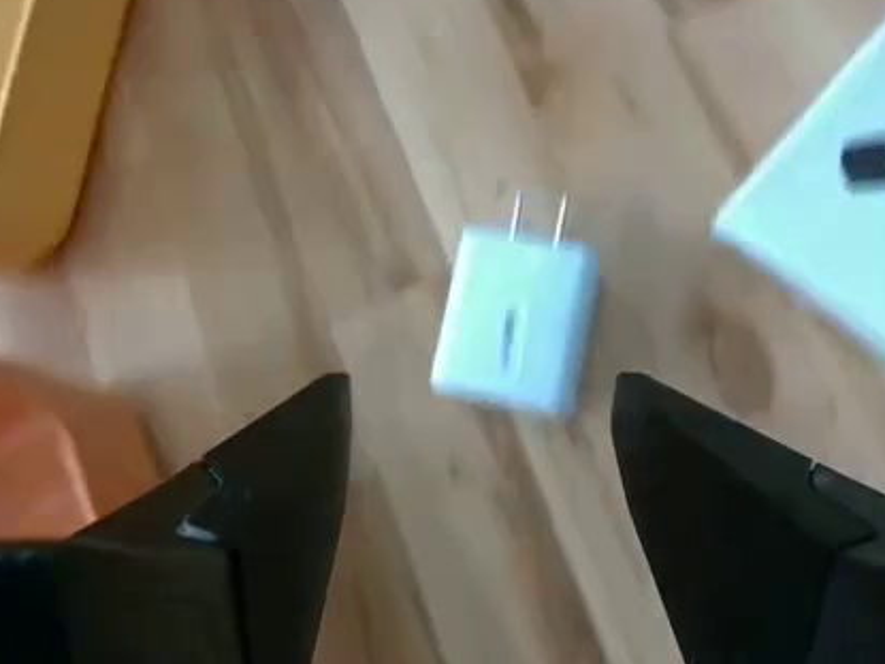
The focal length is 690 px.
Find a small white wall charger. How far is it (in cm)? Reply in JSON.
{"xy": [525, 276], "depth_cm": 19.0}
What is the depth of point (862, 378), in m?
0.181
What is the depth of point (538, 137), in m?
0.216
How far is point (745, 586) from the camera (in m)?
0.069
